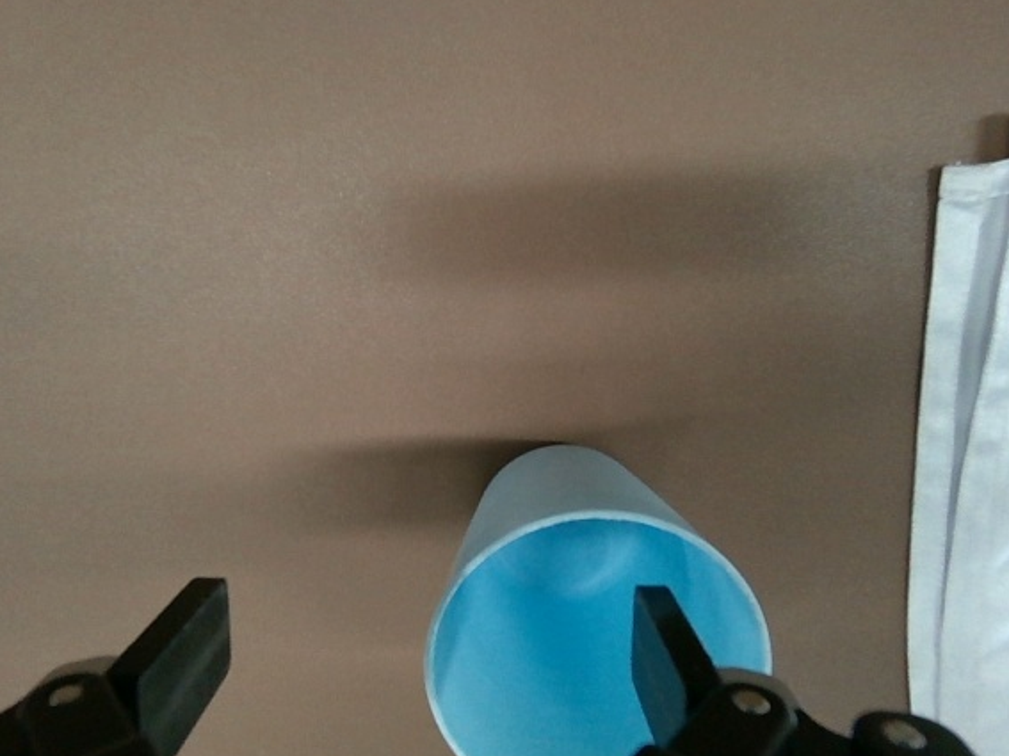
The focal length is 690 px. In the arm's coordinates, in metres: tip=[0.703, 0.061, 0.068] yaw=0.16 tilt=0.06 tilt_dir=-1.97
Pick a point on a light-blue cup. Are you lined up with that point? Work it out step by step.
Light-blue cup: pixel (531, 691)
Where the gripper would land: (432, 616)
Offset right in the picture ≈ 0.024 m
Offset up in the picture ≈ -0.037 m
Picture right, in the arm's axes = (cos(yaw), sin(yaw)) = (cos(0.16), sin(0.16)) = (0.987, 0.159)
Picture up, in the arm's axes = (-sin(yaw), cos(yaw)) = (-0.159, 0.987)
Move = offset right × picture right + offset up × picture up = 0.024 × (0.987, 0.159) + (-0.037) × (-0.159, 0.987) = (0.030, -0.033) m
New position = tip + move = (0.703, 0.061) + (0.030, -0.033) = (0.733, 0.028) m
Distance to move = √(0.030² + (-0.033)²) = 0.045 m
Lined up (within 0.02 m)? 0.045 ≥ 0.02, so no
